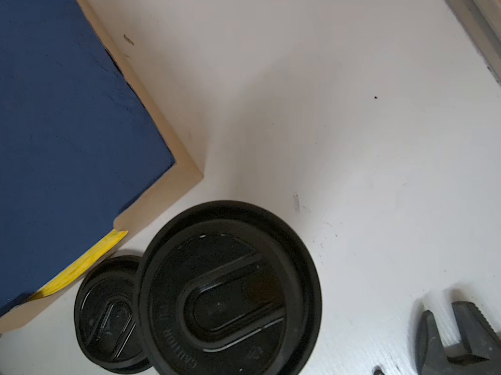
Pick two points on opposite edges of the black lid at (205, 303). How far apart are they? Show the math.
Real size ≈ 7.9 cm
Edge pixels: (137, 303), (320, 303)
Size in pixels = 320 − 137 = 183 px
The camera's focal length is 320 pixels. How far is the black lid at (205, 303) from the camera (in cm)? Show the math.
Depth = focal length × real size ÷ size in pixels = 320 × 7.9 ÷ 183 = 13.8 cm
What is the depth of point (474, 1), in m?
0.286
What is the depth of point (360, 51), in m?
0.252
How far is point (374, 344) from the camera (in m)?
0.244
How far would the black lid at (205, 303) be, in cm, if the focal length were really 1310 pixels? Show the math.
Depth = focal length × real size ÷ size in pixels = 1310 × 7.9 ÷ 183 = 56.6 cm
